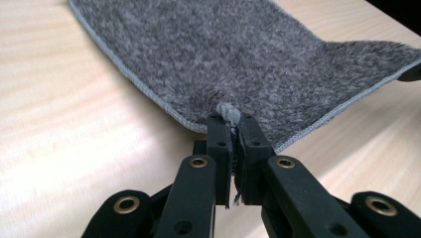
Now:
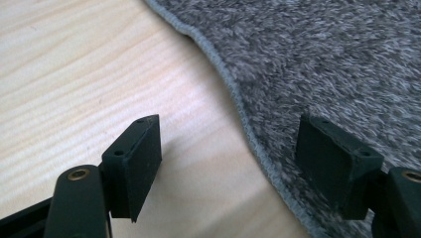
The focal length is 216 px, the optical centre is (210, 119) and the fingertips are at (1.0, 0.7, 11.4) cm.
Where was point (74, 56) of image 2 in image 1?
[35, 101]
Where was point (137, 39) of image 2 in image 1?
[98, 93]
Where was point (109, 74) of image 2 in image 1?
[67, 123]
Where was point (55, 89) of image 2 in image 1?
[8, 132]
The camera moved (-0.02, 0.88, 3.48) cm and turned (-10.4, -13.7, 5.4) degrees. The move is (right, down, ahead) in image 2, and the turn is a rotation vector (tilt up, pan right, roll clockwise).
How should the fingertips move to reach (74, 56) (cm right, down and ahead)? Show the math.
Match in image 1: (35, 101)
Lens distortion: small
Corrected for the turn = (35, 101) rotated by (10.4, 13.7, -5.4) degrees = (103, 78)
Shift in x = 103 − 74 = 29 px
Pixels from centre = 103 − 210 = -107 px
Depth = (focal length × move right − pixels from centre × move ahead) ÷ shift = (216 × (-0.02) − (-107) × 3.48) ÷ 29 = (-4.32 − (-372.36)) ÷ 29 = 368.04 ÷ 29 = 12.7 cm
Right of the camera = (x − centre x) × depth ÷ focal length = (74 − 210) × 12.7 ÷ 216 = -8.0 cm
Down from the camera = (y − centre y) × depth ÷ focal length = (56 − 119) × 12.7 ÷ 216 = -3.7 cm
Offset = (right, down, depth) − fingertips = (-8.0, -3.7, 12.7) − (1.0, 0.7, 11.4) = (-9.0, -4.4, 1.3) cm
Between the fingers? no
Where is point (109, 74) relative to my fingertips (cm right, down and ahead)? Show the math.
Match in image 1: (67, 123)
Lens distortion: small
Corrected for the turn = (67, 123) rotated by (10.4, 13.7, -5.4) degrees = (131, 95)
Shift in x = 131 − 109 = 22 px
Pixels from centre = 131 − 210 = -79 px
Depth = (focal length × move right − pixels from centre × move ahead) ÷ shift = (216 × (-0.02) − (-79) × 3.48) ÷ 22 = (-4.32 − (-274.92)) ÷ 22 = 270.6 ÷ 22 = 12.3 cm
Right of the camera = (x − centre x) × depth ÷ focal length = (109 − 210) × 12.3 ÷ 216 = -5.8 cm
Down from the camera = (y − centre y) × depth ÷ focal length = (74 − 119) × 12.3 ÷ 216 = -2.6 cm
Offset = (right, down, depth) − fingertips = (-5.8, -2.6, 12.3) − (1.0, 0.7, 11.4) = (-6.8, -3.3, 0.9) cm
Between the fingers? no
